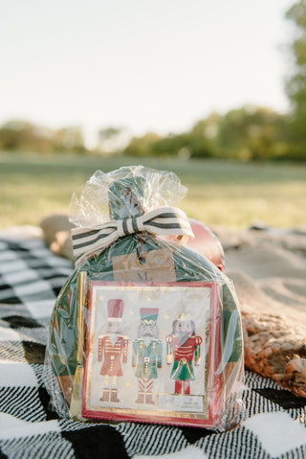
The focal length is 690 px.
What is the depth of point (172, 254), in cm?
64.8
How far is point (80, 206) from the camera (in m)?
0.721
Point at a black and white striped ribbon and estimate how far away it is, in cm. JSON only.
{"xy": [129, 227], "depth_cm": 65.7}
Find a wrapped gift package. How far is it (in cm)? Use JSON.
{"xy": [143, 311], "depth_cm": 62.6}
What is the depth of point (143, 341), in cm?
62.2
